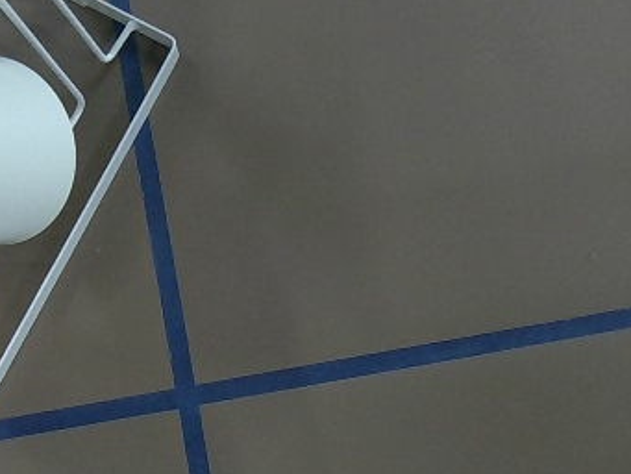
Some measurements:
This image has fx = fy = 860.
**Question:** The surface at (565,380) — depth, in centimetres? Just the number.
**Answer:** 41.9

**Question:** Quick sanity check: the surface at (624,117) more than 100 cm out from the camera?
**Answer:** No

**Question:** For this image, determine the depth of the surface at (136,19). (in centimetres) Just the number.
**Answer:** 43.2

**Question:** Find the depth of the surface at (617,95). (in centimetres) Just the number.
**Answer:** 44.8

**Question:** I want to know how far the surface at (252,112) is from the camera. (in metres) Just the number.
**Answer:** 0.437

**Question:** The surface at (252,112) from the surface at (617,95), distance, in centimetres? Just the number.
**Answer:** 18.1

